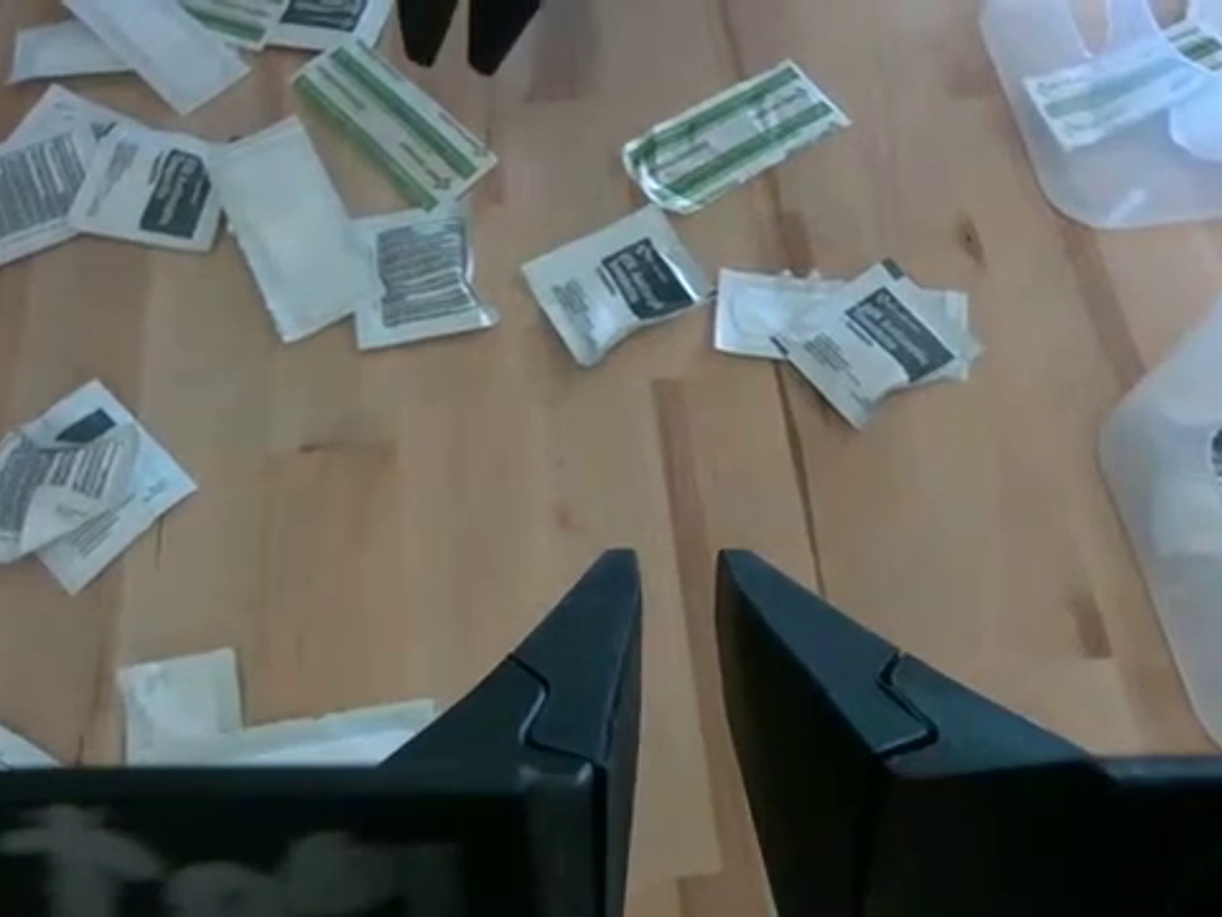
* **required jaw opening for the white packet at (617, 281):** 2.2 inches
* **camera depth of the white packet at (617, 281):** 11.9 inches
